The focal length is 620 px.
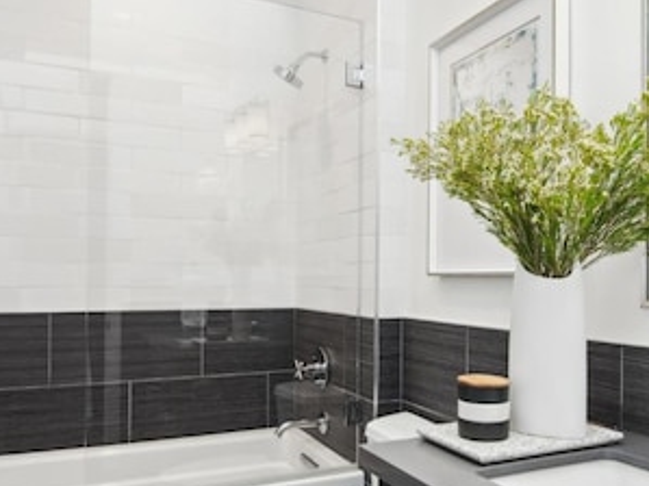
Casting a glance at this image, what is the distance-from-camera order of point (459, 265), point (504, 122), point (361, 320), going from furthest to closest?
point (361, 320) > point (459, 265) > point (504, 122)

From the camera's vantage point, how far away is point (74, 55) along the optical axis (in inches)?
114

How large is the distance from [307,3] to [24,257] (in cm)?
175

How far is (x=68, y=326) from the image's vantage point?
9.04 feet

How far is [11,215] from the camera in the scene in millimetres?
2760

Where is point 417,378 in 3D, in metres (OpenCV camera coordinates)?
(0.35, 0.50, 2.20)

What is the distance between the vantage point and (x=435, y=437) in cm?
122

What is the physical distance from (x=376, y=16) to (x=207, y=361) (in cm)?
156

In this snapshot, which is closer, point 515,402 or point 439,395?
point 515,402

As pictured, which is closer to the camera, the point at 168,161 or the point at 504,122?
the point at 504,122

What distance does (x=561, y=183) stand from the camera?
3.67ft

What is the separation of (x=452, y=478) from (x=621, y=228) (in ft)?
1.96

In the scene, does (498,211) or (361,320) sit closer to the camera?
(498,211)

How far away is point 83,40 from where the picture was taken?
9.56 ft

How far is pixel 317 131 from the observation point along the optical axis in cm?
271

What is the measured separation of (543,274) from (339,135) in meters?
1.55

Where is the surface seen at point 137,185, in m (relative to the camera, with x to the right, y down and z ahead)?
(-0.75, -0.22, 2.67)

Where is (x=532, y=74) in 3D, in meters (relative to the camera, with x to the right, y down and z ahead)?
(0.59, -0.47, 1.73)

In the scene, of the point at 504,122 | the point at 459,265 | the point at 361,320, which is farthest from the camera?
the point at 361,320

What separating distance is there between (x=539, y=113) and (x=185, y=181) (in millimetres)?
1826

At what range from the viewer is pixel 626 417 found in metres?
1.29

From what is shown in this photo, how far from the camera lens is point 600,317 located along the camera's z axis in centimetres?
141

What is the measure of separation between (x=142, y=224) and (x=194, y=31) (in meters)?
0.81
